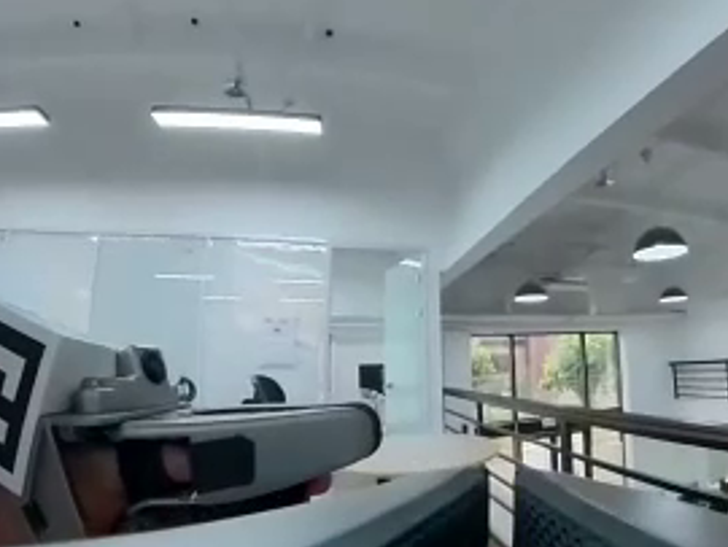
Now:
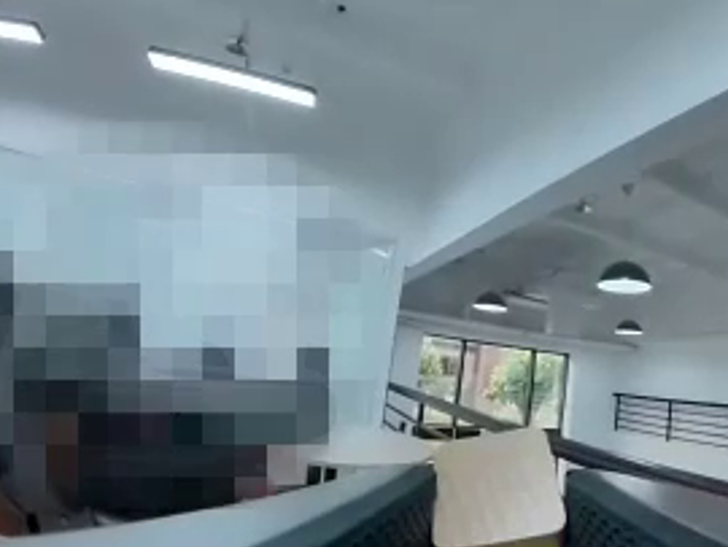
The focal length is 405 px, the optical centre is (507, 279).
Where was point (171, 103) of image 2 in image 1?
[181, 157]
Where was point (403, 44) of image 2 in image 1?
[395, 55]
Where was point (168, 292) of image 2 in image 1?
[216, 338]
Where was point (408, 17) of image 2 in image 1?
[395, 28]
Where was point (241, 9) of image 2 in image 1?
[232, 53]
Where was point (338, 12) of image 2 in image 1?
[326, 37]
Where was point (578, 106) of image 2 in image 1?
[579, 79]
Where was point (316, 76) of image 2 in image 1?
[319, 104]
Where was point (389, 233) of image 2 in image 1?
[418, 242]
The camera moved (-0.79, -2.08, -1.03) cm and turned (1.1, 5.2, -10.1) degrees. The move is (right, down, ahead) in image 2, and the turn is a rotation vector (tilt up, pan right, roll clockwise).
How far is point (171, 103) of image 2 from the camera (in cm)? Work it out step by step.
Match in image 1: (181, 157)
Lens distortion: too large to triangulate
Estimated depth ≈ 302.5 cm
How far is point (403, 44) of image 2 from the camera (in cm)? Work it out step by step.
Match in image 1: (395, 55)
Lens distortion: too large to triangulate
Estimated depth ≈ 308.3 cm
